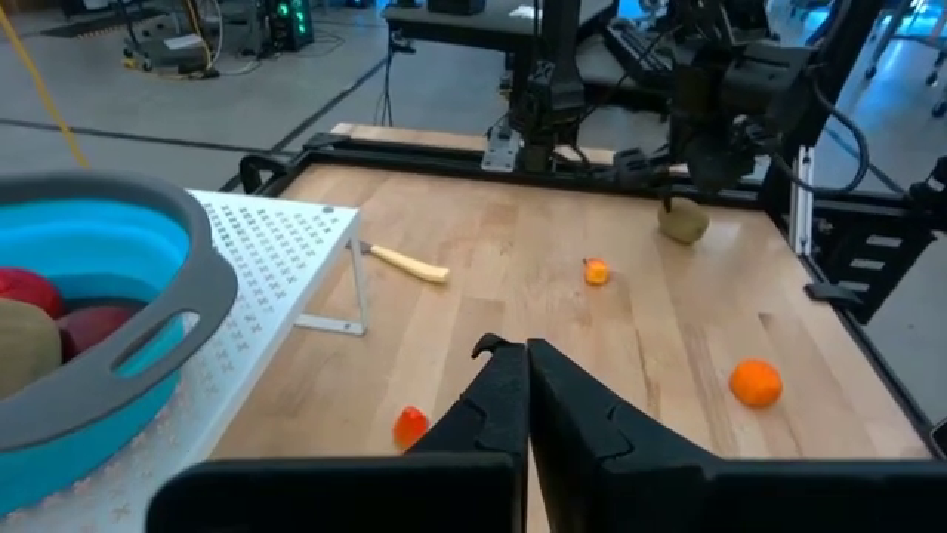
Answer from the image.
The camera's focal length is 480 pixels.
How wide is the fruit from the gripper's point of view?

approximately 6.5 centimeters

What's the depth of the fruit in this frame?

approximately 63.2 centimeters

